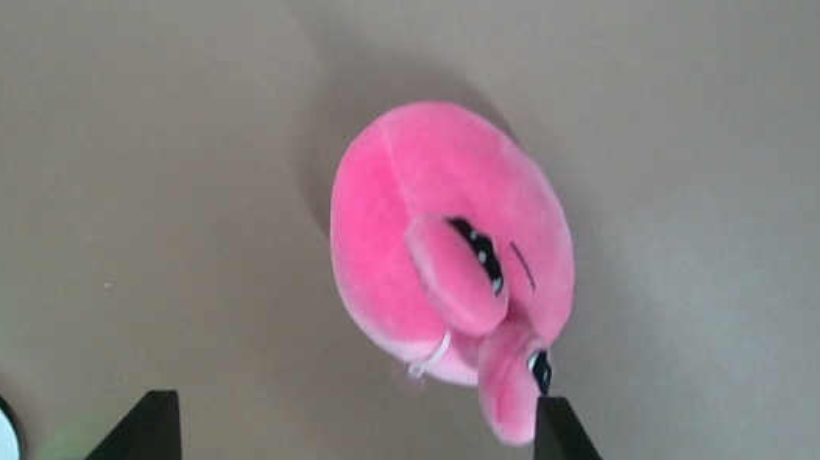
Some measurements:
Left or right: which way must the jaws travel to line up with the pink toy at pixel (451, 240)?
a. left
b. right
b. right
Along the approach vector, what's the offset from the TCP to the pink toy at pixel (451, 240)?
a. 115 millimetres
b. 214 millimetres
a. 115 millimetres
